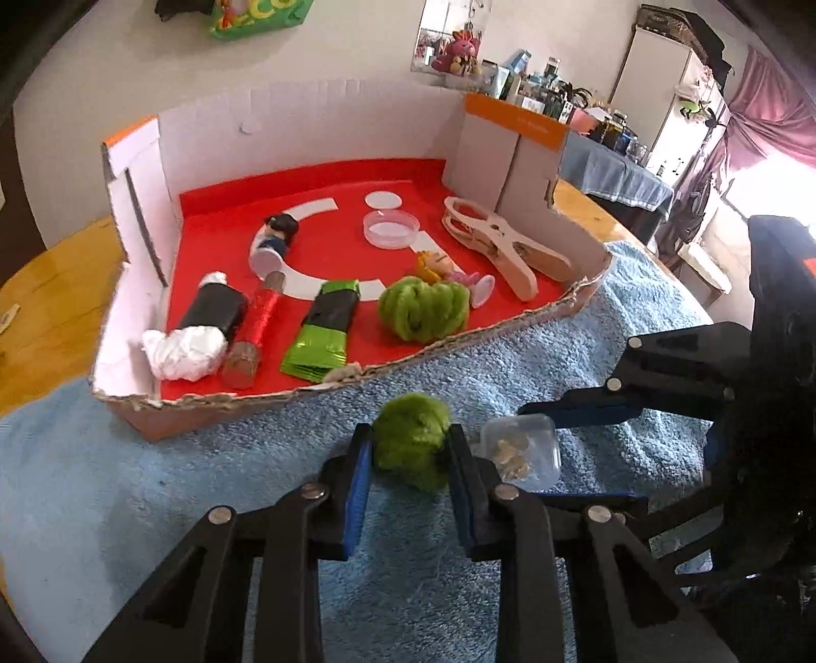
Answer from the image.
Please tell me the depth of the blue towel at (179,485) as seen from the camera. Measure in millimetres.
98
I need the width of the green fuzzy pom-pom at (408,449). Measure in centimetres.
2.6
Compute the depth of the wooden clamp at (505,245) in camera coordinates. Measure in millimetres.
196
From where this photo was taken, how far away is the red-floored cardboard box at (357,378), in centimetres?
10.0
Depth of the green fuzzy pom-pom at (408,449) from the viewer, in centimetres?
10.5
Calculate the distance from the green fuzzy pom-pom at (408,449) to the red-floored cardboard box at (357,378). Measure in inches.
1.2
